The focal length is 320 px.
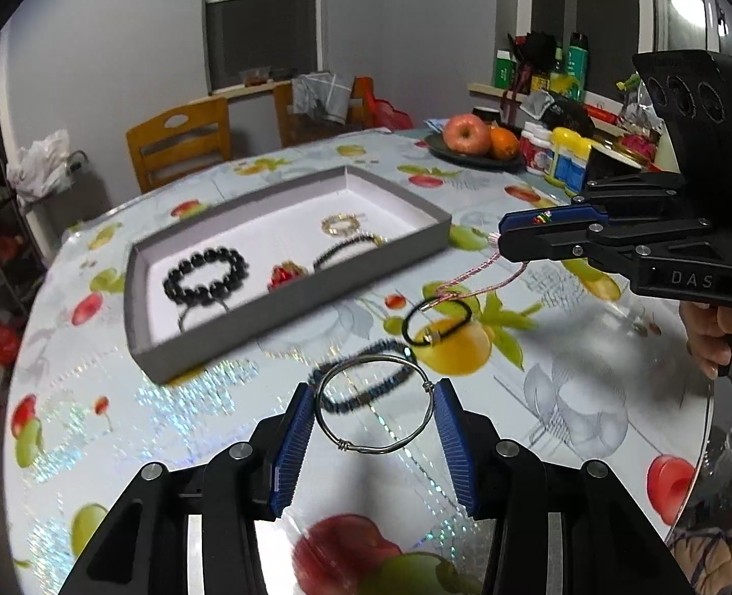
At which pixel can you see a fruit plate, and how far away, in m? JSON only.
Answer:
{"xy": [447, 154], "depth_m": 0.512}

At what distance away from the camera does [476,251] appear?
1.000ft

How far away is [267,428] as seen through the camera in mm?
88

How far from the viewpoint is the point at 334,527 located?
0.126 m

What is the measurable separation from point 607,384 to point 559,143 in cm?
45.3

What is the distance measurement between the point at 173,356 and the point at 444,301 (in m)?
0.210

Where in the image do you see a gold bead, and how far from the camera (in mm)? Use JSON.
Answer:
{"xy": [433, 336], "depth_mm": 222}

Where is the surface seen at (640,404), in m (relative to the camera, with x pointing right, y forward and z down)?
(0.206, 0.159, 0.077)

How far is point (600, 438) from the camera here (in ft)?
0.482

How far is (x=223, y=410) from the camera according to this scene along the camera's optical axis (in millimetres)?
178

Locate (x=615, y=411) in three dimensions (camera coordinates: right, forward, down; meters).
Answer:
(0.176, 0.159, 0.078)

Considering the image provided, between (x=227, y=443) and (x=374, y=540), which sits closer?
(x=374, y=540)

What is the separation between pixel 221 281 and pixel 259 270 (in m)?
0.042

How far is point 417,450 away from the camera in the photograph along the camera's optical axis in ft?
0.520

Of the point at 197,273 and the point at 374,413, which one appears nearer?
the point at 374,413

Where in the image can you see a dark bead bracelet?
[366,384]

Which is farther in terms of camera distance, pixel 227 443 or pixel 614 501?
pixel 227 443

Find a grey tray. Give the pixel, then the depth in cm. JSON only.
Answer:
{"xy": [294, 302], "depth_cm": 22.7}

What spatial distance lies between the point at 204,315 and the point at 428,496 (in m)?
0.215

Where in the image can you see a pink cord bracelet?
(482,267)

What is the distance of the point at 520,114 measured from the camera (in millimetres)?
852

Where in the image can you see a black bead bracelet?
(205, 279)

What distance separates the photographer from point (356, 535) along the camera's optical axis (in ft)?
0.404
